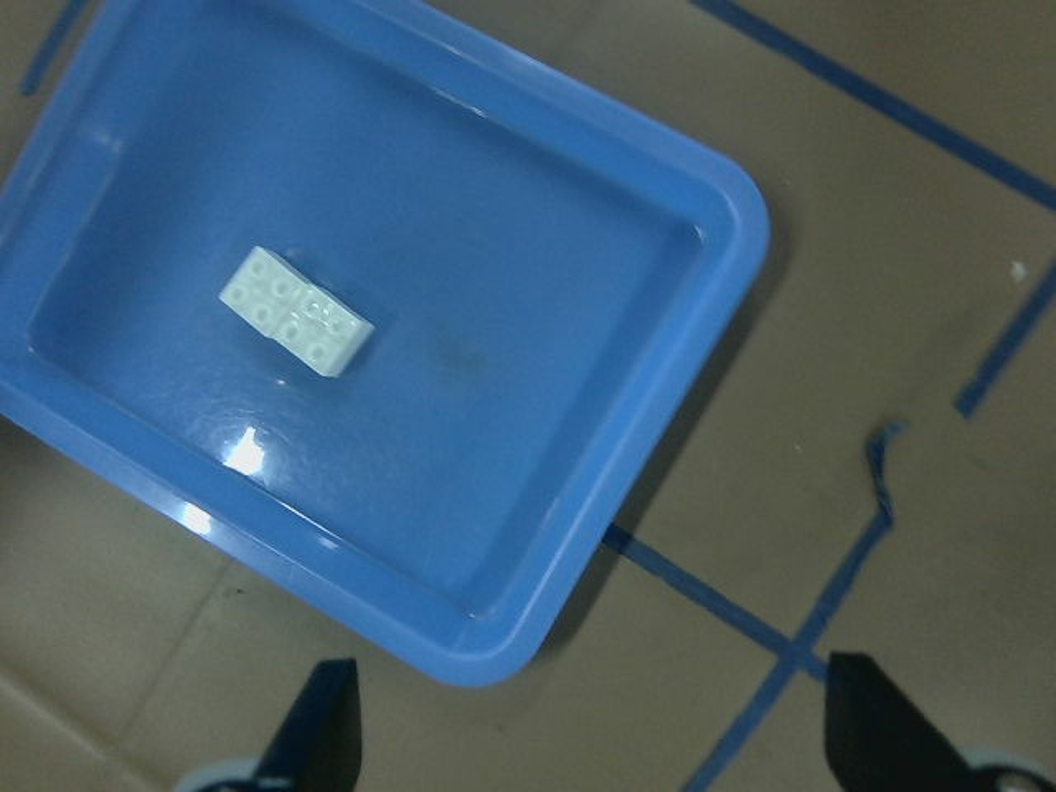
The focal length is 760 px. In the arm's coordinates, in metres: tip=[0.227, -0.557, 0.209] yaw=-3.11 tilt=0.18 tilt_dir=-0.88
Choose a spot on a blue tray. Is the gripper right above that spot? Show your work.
Blue tray: pixel (548, 254)
Going straight down, the gripper lands at: (607, 538)
Gap right in the image ~ -0.025 m
Gap up in the image ~ 0.136 m
Image right, in the arm's axes = (cos(yaw), sin(yaw)) = (cos(-3.11), sin(-3.11)) = (-1.000, -0.032)
Image up, in the arm's axes = (-sin(yaw), cos(yaw)) = (0.032, -1.000)
Move = gap right * image right + gap up * image up = -0.025 * (-1.000, -0.032) + 0.136 * (0.032, -1.000) = (0.029, -0.135) m
Target = tip + move = (0.227, -0.557) + (0.029, -0.135) = (0.256, -0.692) m
Length of the move = sqrt(0.029**2 + (-0.135)**2) = 0.138 m
Lined up (within 0.02 m)? 0.138 >= 0.02, so no
